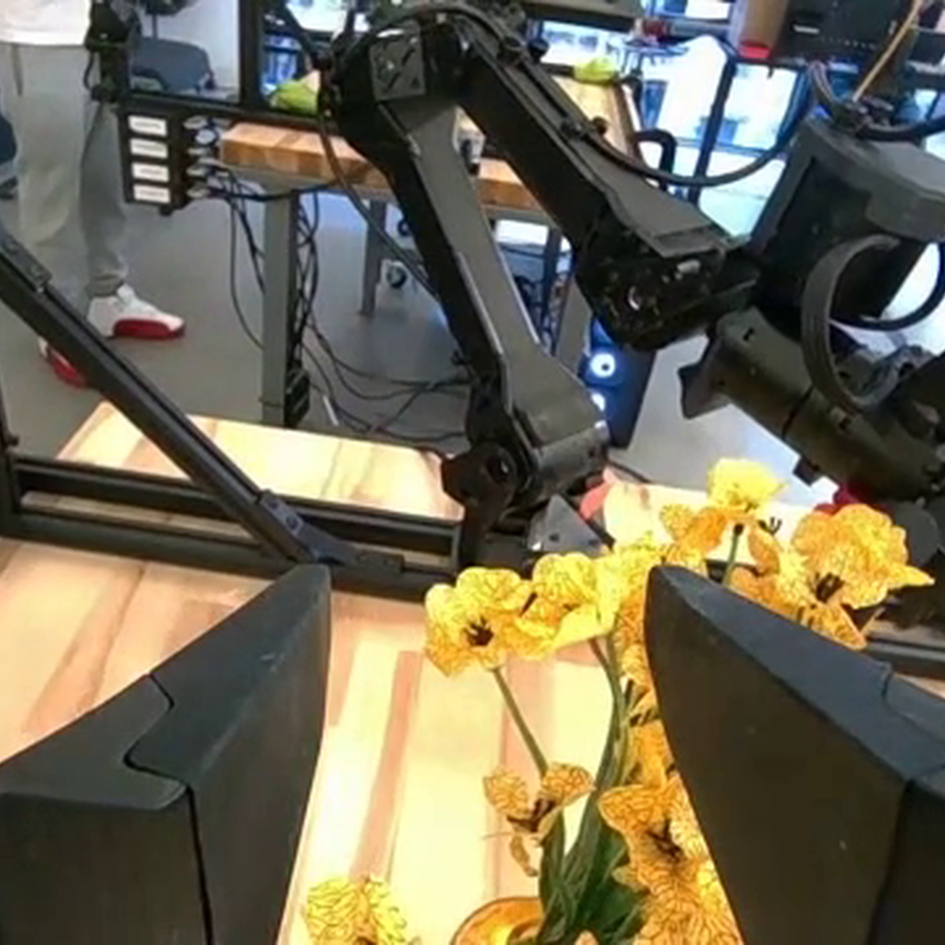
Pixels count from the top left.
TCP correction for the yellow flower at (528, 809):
Right: 0.01 meters, down: 0.10 meters.
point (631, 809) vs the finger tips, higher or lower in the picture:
Lower.
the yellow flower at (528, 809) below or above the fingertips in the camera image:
Below.
